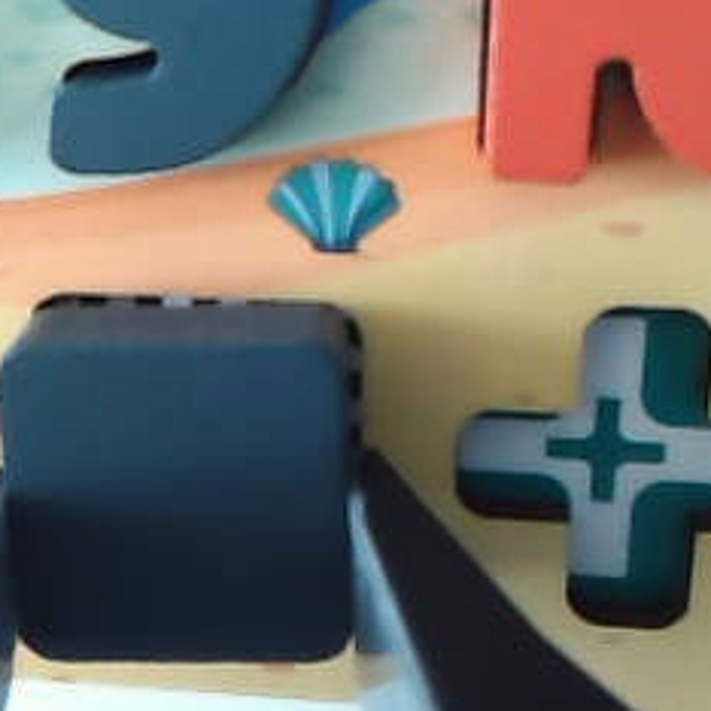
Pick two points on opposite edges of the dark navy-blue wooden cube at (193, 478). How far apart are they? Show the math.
Physical size: about 2.9 cm
Endpoints: (4, 478), (350, 478)
Size in pixels = 350 - 4 = 346 px
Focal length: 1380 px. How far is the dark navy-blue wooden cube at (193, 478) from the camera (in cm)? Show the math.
Depth = focal length * physical size / size in pixels = 1380 * 2.9 / 346 = 11.6 cm
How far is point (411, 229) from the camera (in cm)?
13.9
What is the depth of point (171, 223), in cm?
14.3
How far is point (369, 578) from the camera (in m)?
0.102
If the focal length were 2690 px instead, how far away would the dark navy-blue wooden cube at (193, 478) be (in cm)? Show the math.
Depth = focal length * physical size / size in pixels = 2690 * 2.9 / 346 = 22.5 cm
